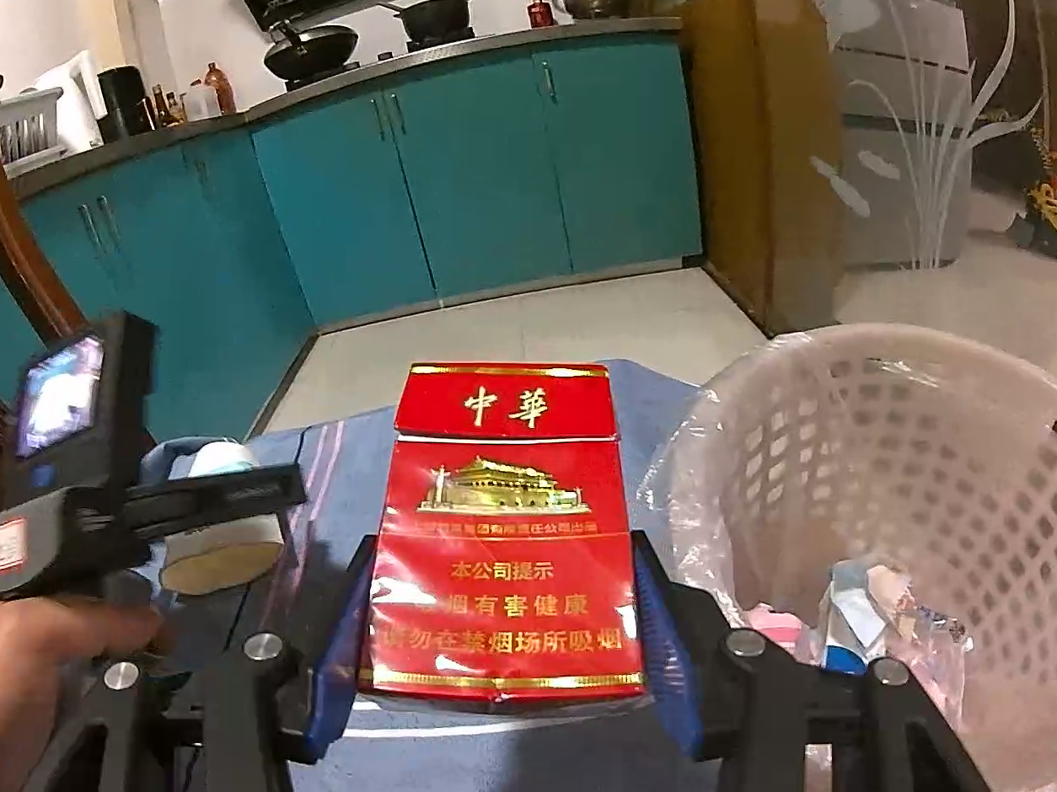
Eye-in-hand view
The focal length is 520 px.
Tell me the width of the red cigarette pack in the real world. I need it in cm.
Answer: 5.4 centimetres
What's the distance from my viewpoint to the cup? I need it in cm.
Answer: 24.5 centimetres
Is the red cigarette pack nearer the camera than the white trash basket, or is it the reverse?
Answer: The red cigarette pack
